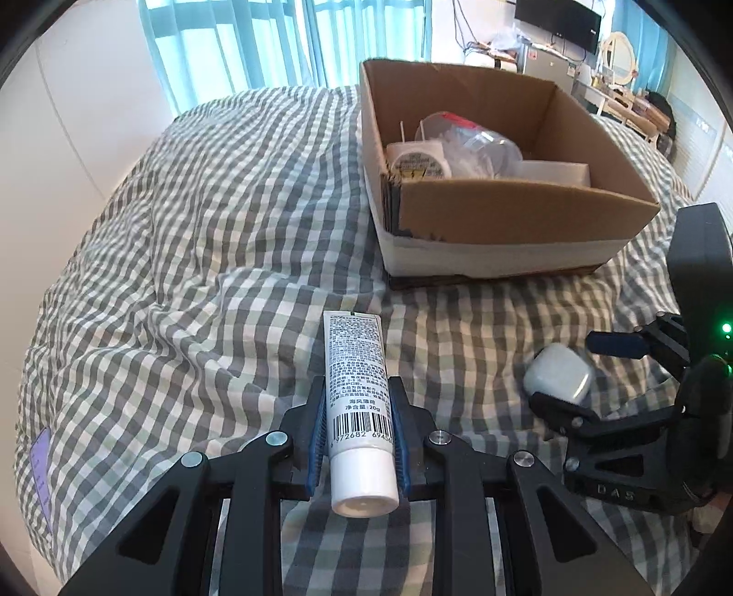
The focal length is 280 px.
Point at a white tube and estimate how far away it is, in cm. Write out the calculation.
Location: (357, 392)
Edges: (327, 415), (391, 411)
Apparent size = sqrt((391 - 327)**2 + (415 - 411)**2) = 64 px
True size ~ 2.2 cm
Distance from the camera = focal length * true size / apparent size = 280 * 2.2 / 64 = 9.6 cm
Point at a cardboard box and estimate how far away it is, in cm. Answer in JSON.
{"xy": [441, 228], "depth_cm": 13.5}
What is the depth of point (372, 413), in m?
0.088
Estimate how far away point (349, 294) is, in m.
0.178
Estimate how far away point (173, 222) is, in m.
0.239
